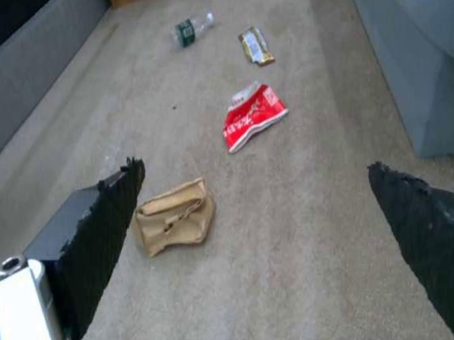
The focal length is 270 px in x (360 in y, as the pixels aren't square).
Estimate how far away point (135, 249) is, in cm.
55.6
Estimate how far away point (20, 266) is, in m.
0.07
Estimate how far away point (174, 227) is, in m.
0.52
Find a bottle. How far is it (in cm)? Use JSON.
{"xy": [192, 28], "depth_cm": 100.8}
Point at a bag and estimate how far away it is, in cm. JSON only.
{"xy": [175, 217], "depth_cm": 51.4}
